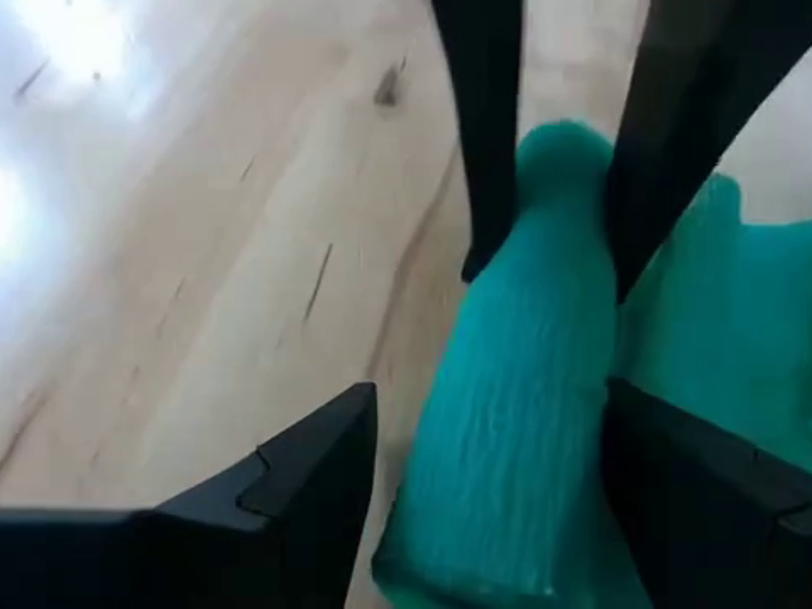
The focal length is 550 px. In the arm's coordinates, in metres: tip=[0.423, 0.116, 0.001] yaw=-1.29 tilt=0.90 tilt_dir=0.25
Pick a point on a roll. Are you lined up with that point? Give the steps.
Roll: pixel (518, 457)
Spot straight below the gripper: (478, 404)
Gap right in the image ≈ 0.004 m
Gap up in the image ≈ -0.016 m
Image right, in the arm's axes = (cos(yaw), sin(yaw)) = (cos(-1.29), sin(-1.29)) = (0.277, -0.961)
Image up, in the arm's axes = (-sin(yaw), cos(yaw)) = (0.961, 0.277)
Move = gap right × image right + gap up × image up = 0.004 × (0.277, -0.961) + (-0.016) × (0.961, 0.277) = (-0.014, -0.008) m
Target = tip + move = (0.423, 0.116) + (-0.014, -0.008) = (0.409, 0.108) m
Distance to move = √((-0.014)² + (-0.008)²) = 0.016 m
Lined up (within 0.02 m)? 0.016 < 0.02, so yes
